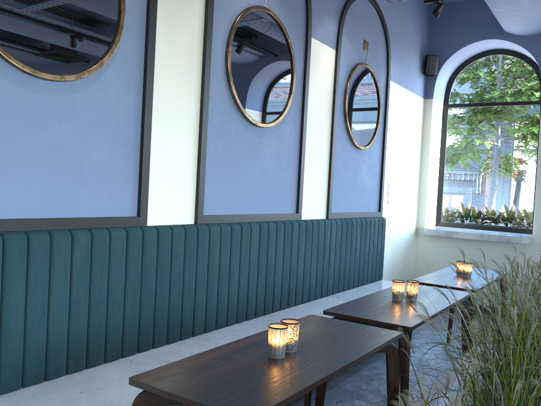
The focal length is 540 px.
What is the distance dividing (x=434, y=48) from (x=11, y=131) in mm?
5860

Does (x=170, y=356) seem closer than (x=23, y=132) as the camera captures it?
No

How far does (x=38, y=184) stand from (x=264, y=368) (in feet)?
4.51

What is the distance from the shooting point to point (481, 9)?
21.7 feet

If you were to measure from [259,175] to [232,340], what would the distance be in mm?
1244

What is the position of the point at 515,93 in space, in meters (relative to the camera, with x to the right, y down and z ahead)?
(3.17, -1.41, 6.84)

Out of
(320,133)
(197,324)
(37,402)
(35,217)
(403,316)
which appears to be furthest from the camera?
(320,133)

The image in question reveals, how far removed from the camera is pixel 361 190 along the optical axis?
549 cm

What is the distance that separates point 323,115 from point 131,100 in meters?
2.20

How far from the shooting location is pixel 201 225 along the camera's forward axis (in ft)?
11.1

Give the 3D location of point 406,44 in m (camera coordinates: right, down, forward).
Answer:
(1.62, -1.88, 6.32)

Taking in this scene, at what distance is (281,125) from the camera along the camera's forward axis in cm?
417

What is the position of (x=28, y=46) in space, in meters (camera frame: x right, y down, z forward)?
(-1.07, -0.69, 2.41)

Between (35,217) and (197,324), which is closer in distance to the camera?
(35,217)

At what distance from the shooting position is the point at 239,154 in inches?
148

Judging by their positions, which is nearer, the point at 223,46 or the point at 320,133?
the point at 223,46

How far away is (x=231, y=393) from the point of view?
1679mm

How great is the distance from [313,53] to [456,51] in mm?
3111

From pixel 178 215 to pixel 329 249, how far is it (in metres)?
1.92

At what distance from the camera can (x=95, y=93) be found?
8.94 feet

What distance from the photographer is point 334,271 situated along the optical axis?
194 inches

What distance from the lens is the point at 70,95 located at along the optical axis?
2.61 metres

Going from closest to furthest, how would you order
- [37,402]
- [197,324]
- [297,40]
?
[37,402] < [197,324] < [297,40]
